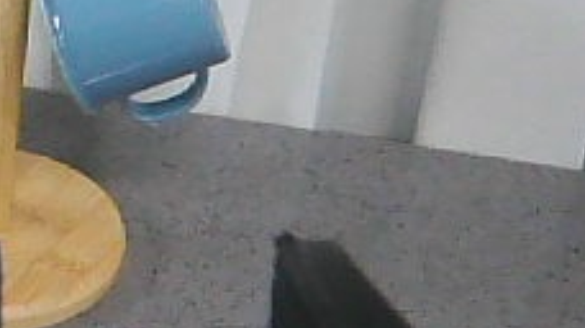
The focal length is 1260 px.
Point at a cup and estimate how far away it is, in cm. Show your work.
Pixel: (132, 11)
Edges: (57, 50), (217, 5)
Apparent size = √((217 - 57)² + (50 - 5)²) = 166 px
Real size ≈ 7.0 cm
Distance = focal length × real size / apparent size = 1260 × 7.0 / 166 = 53.1 cm
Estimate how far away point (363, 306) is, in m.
0.10
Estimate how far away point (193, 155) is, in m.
0.70
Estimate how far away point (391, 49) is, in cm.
72.8
